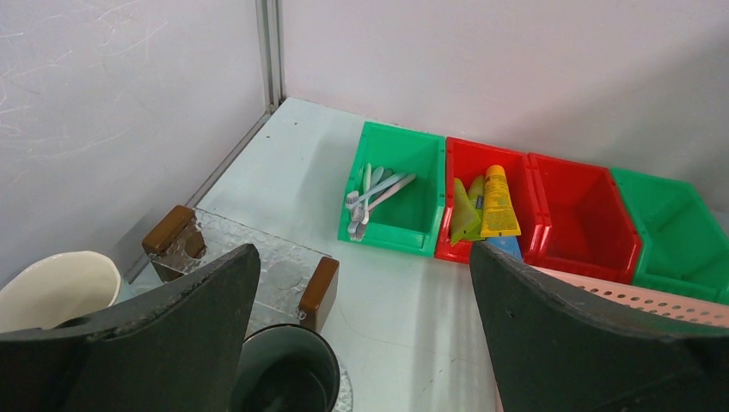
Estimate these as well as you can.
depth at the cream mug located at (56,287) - 309mm
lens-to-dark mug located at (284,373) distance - 356mm
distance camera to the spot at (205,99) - 530mm
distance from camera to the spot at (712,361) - 48mm
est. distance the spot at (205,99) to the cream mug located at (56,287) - 315mm
